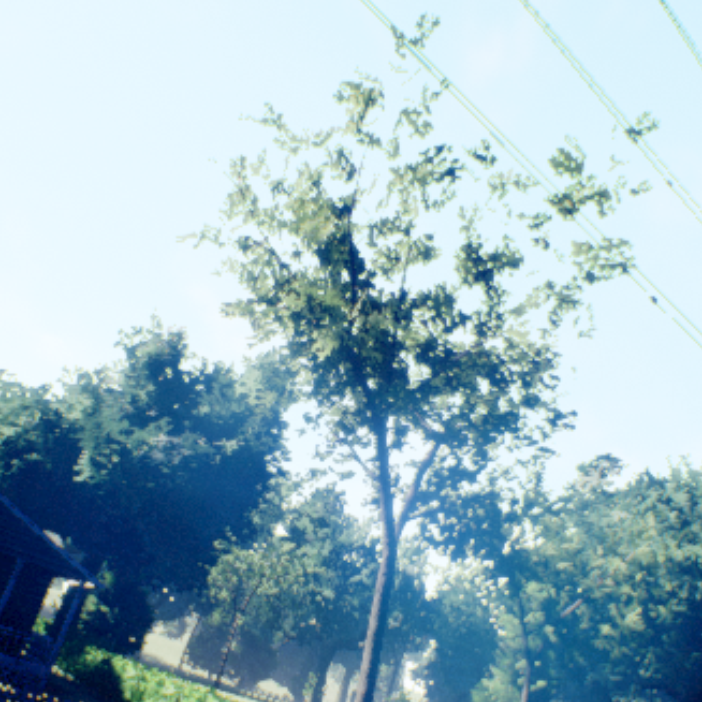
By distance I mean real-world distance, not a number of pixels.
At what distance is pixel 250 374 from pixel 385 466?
20643 millimetres

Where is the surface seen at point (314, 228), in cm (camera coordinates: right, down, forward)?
(-138, -428, 2585)

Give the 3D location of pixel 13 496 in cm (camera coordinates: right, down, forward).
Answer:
(-2076, 912, 4081)

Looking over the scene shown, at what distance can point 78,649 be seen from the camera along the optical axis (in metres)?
37.7

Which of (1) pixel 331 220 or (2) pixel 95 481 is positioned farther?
(2) pixel 95 481

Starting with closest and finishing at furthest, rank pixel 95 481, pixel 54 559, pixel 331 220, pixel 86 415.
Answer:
pixel 331 220 < pixel 54 559 < pixel 95 481 < pixel 86 415

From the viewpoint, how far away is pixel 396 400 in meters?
22.9

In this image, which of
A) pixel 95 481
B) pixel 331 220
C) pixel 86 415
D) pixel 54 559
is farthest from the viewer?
pixel 86 415

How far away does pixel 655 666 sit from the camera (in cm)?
6458

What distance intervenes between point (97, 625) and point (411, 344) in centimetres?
3692

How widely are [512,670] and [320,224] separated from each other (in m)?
61.9

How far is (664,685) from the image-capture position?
69.4 metres

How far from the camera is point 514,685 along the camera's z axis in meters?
67.6

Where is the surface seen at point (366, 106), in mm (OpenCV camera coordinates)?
(388, -6890, 20967)

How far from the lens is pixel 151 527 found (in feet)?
136

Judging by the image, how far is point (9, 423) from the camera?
42.6m

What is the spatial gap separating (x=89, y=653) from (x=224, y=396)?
63.7 ft

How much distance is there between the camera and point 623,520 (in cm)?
7168

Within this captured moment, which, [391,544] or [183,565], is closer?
[391,544]

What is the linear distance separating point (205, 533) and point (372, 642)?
20.1 metres

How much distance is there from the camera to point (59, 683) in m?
30.4

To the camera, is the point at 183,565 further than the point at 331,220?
Yes

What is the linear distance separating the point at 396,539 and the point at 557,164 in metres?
13.3
